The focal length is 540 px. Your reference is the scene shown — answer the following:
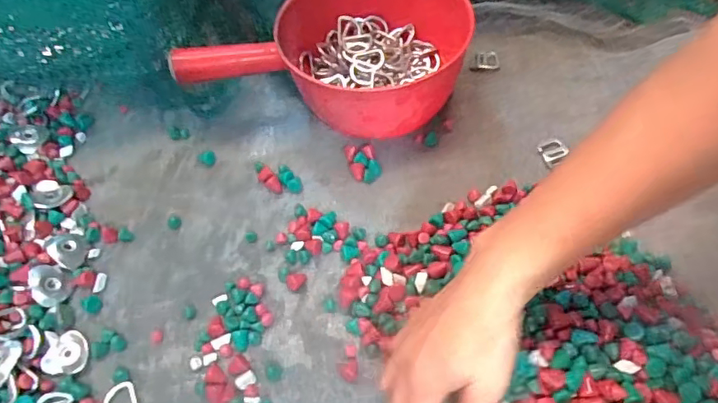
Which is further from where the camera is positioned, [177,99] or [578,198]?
[177,99]

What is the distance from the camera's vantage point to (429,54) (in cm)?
58.1

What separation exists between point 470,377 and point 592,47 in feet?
1.337

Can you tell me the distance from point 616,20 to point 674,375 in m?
0.377

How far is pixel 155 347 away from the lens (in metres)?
0.433

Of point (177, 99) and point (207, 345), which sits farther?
point (177, 99)

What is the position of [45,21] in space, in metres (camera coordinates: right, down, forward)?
(-0.302, -0.173, 0.519)

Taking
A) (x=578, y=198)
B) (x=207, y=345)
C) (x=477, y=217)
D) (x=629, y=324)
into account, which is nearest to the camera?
(x=578, y=198)

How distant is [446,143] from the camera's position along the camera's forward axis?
1.760 feet

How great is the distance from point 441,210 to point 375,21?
0.234 metres

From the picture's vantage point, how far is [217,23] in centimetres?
56.3

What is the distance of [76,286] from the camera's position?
46.1 centimetres

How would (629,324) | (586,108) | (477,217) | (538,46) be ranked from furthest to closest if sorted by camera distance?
(538,46) → (586,108) → (477,217) → (629,324)

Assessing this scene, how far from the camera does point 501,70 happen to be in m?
0.582

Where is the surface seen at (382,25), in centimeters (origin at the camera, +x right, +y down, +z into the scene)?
(2.6, -19.5, 59.4)

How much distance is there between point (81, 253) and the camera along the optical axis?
1.564ft

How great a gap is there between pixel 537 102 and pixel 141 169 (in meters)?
0.406

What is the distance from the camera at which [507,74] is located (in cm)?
57.7

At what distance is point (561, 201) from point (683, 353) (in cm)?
19.1

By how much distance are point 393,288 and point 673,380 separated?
0.676ft

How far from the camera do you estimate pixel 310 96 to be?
0.511 meters

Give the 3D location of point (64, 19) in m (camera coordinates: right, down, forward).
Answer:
(-0.284, -0.176, 0.520)

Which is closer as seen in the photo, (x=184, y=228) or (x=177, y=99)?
(x=184, y=228)
